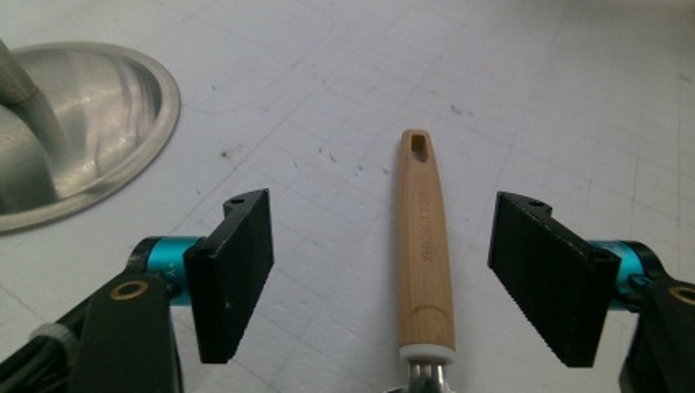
**Question:** Check whether the distance from the camera to the small round steel strainer near (425,246) is below 15 inches. (yes/no)
**Answer:** yes

**Question:** Quick check: how far is point (131,66) from the small round steel strainer near (425,246)? No need to be exact.
**Answer:** 8 inches

**Question:** ok so point (656,223) and point (76,254), which one is further away from the camera in this shot
**Answer:** point (656,223)

**Question:** For this photo, is point (131,66) or point (549,311) closer to the camera?
**Answer:** point (549,311)

**Question:** Which of the two, point (95,82) or point (533,25), is further from the camera?
**Answer:** point (533,25)

